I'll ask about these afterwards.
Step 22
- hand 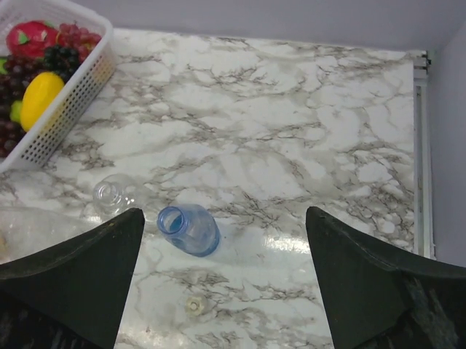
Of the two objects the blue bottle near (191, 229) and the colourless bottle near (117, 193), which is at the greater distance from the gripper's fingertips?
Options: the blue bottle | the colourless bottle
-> the colourless bottle
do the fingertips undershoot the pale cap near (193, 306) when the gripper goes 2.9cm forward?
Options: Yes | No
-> Yes
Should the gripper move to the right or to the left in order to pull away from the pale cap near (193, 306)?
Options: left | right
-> right
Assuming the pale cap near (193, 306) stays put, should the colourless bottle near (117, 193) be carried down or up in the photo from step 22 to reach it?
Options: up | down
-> down
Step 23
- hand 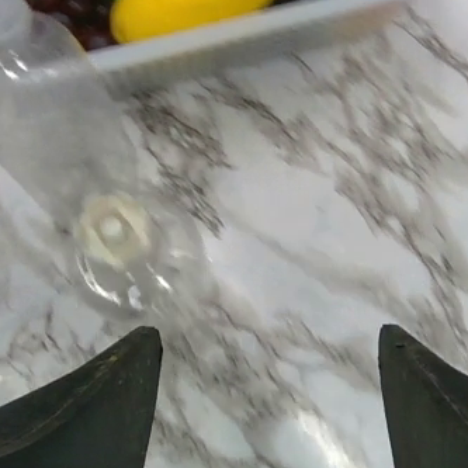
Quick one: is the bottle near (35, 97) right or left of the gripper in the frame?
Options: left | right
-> left
